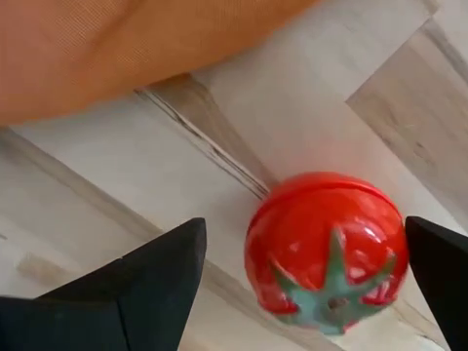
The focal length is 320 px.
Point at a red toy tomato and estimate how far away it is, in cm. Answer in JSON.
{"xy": [327, 254], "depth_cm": 8.8}
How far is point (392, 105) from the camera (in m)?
0.119
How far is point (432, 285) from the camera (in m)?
0.090
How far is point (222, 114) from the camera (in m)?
0.116
